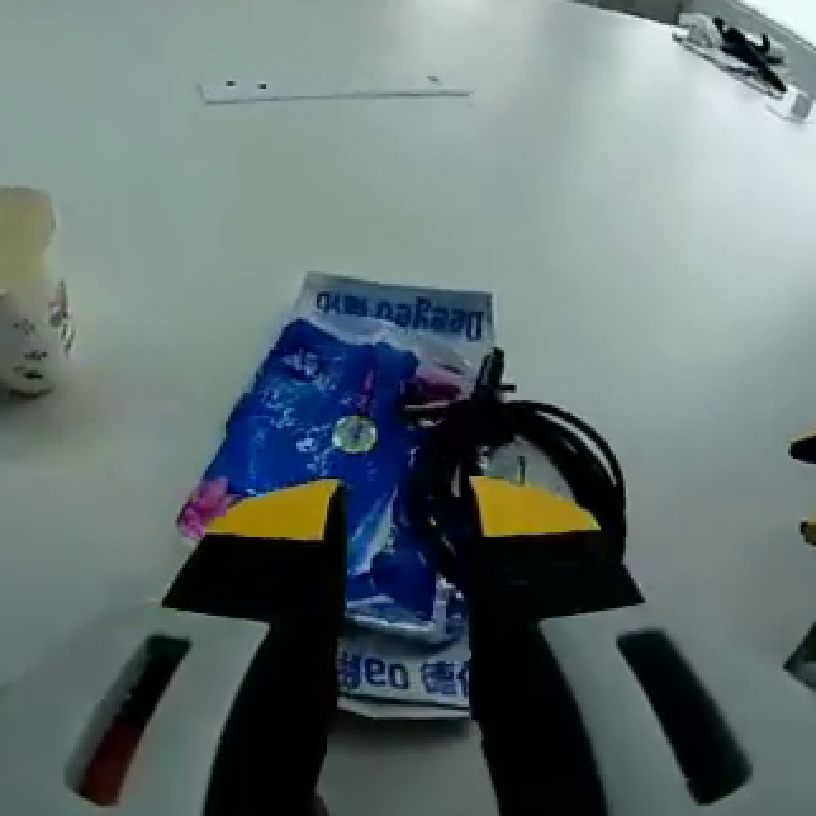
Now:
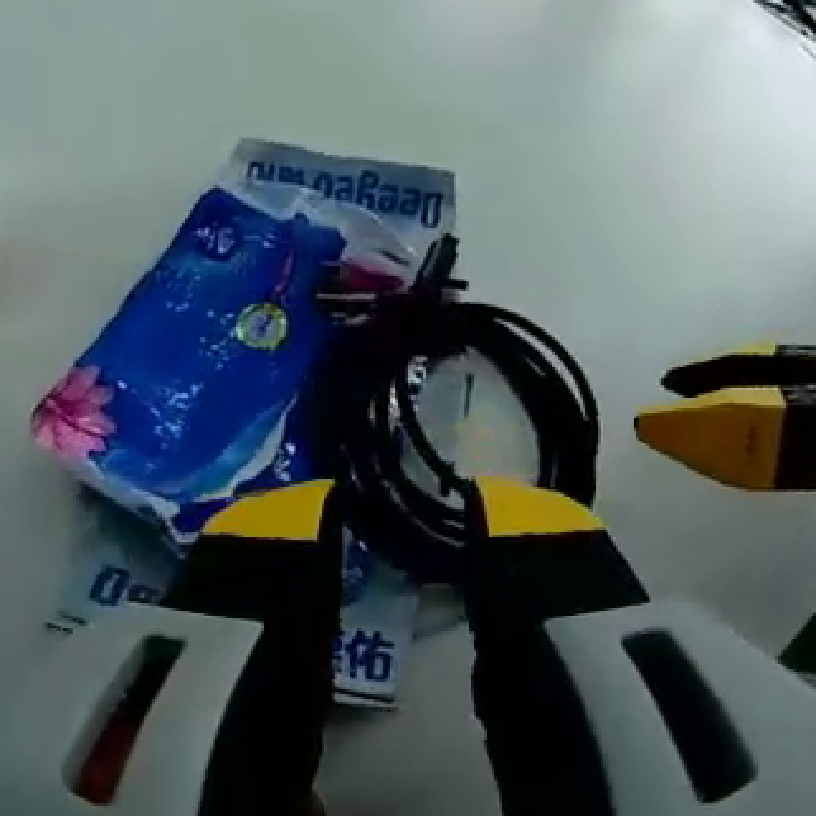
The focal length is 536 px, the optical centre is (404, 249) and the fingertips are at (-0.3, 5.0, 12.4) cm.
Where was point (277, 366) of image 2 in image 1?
[374, 466]
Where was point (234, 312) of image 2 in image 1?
[329, 424]
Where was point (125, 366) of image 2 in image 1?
[246, 476]
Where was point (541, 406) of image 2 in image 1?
[577, 478]
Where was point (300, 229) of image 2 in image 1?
[382, 354]
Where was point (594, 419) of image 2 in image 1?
[621, 484]
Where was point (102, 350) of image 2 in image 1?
[224, 464]
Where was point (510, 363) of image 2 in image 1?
[550, 445]
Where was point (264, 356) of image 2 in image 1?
[361, 458]
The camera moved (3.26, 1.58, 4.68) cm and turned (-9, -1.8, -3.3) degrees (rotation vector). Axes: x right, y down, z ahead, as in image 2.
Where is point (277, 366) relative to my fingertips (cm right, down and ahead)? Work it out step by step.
Same point in image 1: (374, 466)
Lens distortion: small
Corrected for the turn = (374, 466) rotated by (9, 1.8, 3.3) degrees = (382, 371)
Disparity in x = 382 − 277 = 105 px
Pixels from centre = 382 − 404 = -22 px
Depth = (focal length × move right − pixels from centre × move ahead) ÷ disparity = (536 × 3.26 − (-22) × 4.68) ÷ 105 = (1747.36 − (-102.96)) ÷ 105 = 1850.32 ÷ 105 = 17.6 cm
Right of the camera ≈ -4.3 cm
Down from the camera ≈ 4.0 cm
From the fingertips = (right, down, depth) − fingertips = (-4.3, 4.0, 17.6) − (-0.3, 5.0, 12.4) = (-4.0, -1.0, 5.2) cm
If I closed now, would that point be between the fingertips? no
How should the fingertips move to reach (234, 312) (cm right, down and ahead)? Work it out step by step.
Same point in image 1: (329, 424)
Lens distortion: small
Corrected for the turn = (329, 424) rotated by (9, 1.8, 3.3) degrees = (341, 330)
Disparity in x = 341 − 234 = 107 px
Pixels from centre = 341 − 404 = -63 px
Depth = (focal length × move right − pixels from centre × move ahead) ÷ disparity = (536 × 3.26 − (-63) × 4.68) ÷ 107 = (1747.36 − (-294.84)) ÷ 107 = 2042.2 ÷ 107 = 19.1 cm
Right of the camera ≈ -6.3 cm
Down from the camera ≈ 2.3 cm
From the fingertips = (right, down, depth) − fingertips = (-6.3, 2.3, 19.1) − (-0.3, 5.0, 12.4) = (-6.0, -2.7, 6.7) cm
If I closed now, would that point be between the fingertips? no
